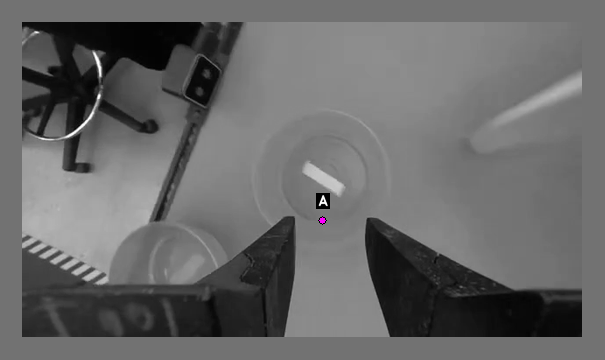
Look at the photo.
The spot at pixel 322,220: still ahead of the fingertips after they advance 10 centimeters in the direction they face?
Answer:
yes
